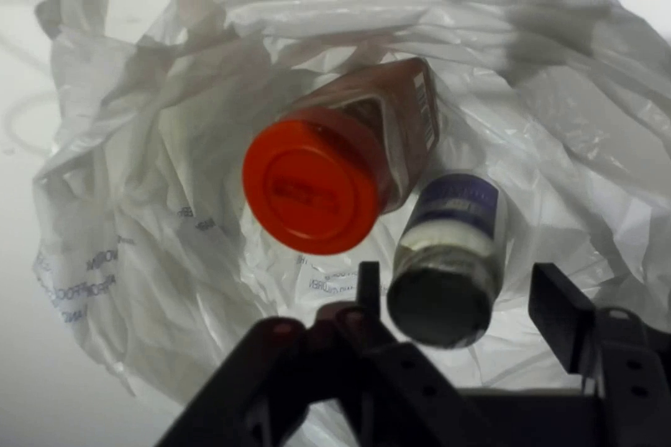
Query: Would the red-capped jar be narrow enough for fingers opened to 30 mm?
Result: nope
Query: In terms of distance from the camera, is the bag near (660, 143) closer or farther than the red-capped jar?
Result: farther
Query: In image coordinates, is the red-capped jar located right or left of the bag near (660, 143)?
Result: left
